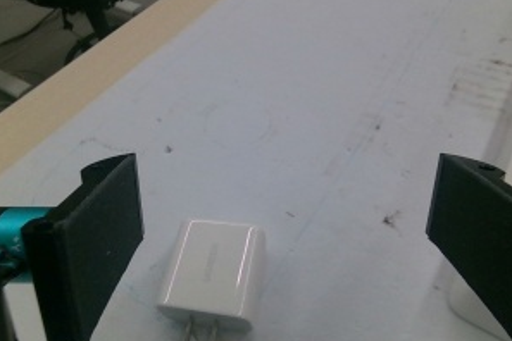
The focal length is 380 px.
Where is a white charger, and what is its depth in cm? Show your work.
Pixel: (214, 272)
Edge pixels: (166, 277), (259, 295)
Apparent size = sqrt((259 - 166)^2 + (295 - 277)^2) = 95 px
Real size: about 4.6 cm
Depth = focal length * real size / apparent size = 380 * 4.6 / 95 = 18.4 cm
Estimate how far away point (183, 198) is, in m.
0.240
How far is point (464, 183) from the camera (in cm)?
9.2
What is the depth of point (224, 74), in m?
0.309
